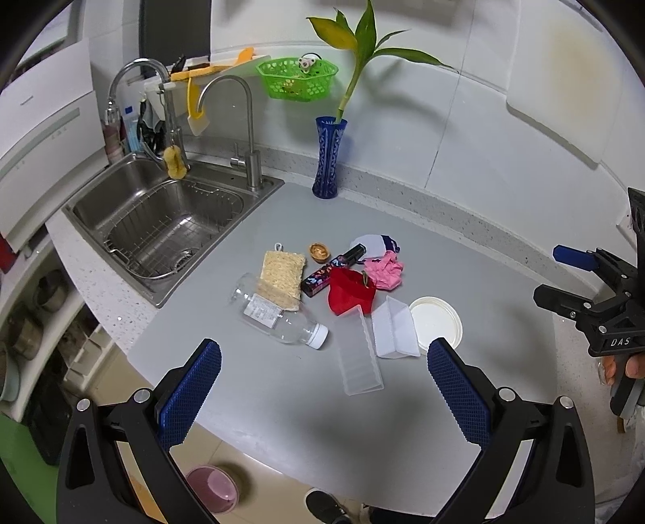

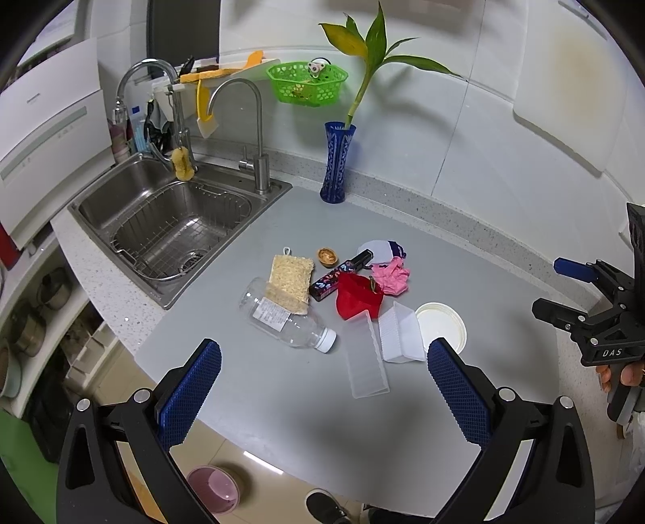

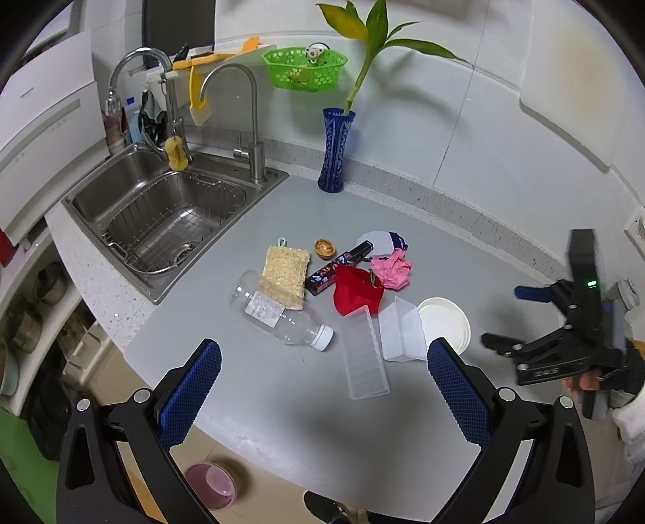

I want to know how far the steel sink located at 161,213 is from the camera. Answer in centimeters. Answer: 56.9
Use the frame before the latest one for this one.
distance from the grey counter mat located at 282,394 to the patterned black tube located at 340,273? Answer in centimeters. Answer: 18.9
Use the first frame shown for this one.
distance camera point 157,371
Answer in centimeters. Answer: 26.3
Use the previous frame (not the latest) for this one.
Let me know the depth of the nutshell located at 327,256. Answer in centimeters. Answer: 41.8
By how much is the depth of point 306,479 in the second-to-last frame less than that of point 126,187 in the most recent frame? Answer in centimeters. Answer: 47.4
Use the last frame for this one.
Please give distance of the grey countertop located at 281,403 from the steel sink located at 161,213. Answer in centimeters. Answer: 60.3
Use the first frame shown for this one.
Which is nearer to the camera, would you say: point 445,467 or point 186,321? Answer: point 445,467
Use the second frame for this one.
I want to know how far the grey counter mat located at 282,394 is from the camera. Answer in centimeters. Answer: 27.9
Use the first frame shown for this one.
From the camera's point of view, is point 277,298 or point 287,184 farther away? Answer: point 287,184
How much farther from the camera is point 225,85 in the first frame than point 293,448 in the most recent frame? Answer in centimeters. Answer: 24.5
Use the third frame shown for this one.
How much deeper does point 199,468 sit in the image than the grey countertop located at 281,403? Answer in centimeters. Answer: 37.6
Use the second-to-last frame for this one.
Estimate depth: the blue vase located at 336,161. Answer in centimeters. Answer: 46.2
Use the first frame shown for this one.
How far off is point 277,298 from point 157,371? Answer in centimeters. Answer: 20.3
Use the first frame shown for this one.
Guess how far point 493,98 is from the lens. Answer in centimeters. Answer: 28.1
